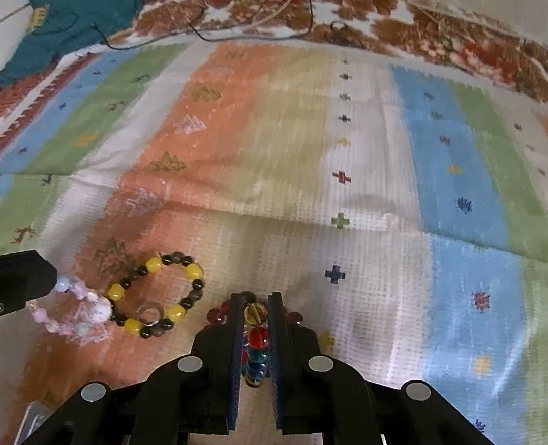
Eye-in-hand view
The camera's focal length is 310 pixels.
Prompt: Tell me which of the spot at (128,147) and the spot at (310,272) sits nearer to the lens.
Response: The spot at (310,272).

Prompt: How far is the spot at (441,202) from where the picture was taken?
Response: 30.2 cm.

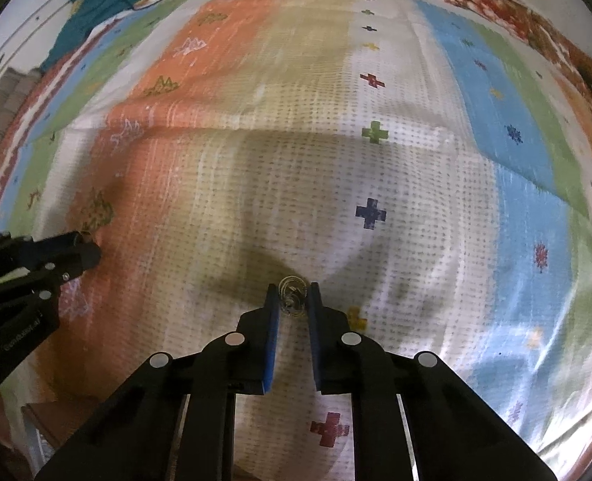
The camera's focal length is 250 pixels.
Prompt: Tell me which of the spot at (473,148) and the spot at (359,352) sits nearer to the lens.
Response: The spot at (359,352).

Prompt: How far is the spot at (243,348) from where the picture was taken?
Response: 7.6 cm.

